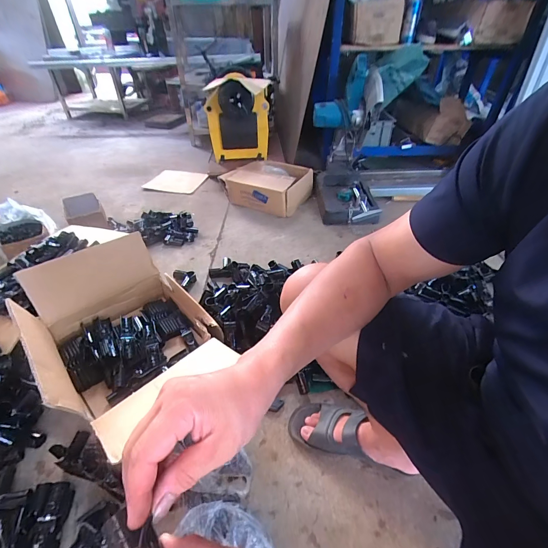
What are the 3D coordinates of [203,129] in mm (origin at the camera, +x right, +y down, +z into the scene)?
(-510, -1049, 2251)

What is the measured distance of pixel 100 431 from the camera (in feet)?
1.94

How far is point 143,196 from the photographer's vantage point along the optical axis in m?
1.67

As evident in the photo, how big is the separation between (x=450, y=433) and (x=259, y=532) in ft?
1.25

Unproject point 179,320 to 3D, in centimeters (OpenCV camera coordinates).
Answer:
(-27.3, 13.3, 89.3)

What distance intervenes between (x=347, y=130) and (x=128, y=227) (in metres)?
1.15

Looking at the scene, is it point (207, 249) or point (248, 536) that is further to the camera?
point (207, 249)

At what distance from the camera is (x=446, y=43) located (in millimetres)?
1752

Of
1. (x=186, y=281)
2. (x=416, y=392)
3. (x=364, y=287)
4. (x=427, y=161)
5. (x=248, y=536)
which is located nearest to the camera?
(x=364, y=287)

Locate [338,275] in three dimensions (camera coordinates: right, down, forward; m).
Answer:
(0.080, 0.002, 0.385)

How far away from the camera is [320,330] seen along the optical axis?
345mm

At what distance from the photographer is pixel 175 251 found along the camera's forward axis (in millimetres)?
1242

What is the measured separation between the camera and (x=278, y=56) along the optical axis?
7.012 ft

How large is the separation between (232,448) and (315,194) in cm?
144.3

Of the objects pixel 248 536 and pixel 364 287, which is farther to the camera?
pixel 248 536

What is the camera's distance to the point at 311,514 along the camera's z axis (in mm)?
598

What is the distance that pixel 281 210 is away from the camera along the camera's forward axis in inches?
55.54

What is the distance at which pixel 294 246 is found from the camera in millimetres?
1245

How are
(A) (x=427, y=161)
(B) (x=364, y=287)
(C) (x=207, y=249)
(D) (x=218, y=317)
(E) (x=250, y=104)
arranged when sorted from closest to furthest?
(B) (x=364, y=287), (D) (x=218, y=317), (C) (x=207, y=249), (E) (x=250, y=104), (A) (x=427, y=161)

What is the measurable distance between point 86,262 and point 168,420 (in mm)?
726

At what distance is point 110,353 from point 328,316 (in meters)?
0.64

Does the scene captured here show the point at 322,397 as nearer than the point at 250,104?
Yes

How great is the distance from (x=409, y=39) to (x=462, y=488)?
2097 millimetres
